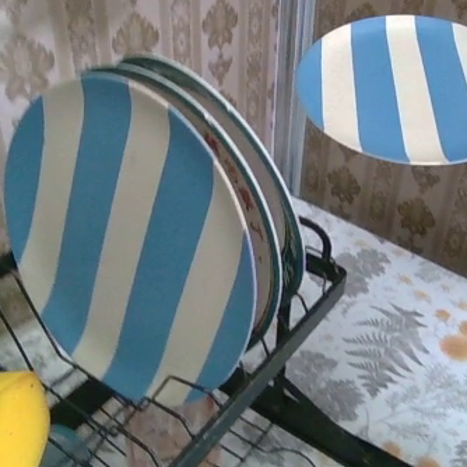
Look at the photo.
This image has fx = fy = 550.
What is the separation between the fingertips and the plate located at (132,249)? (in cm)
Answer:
24.8cm
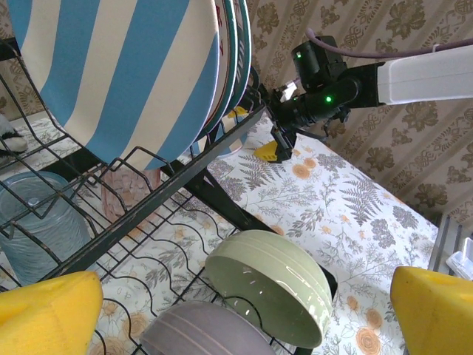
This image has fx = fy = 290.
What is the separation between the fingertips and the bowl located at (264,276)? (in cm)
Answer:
19.1cm
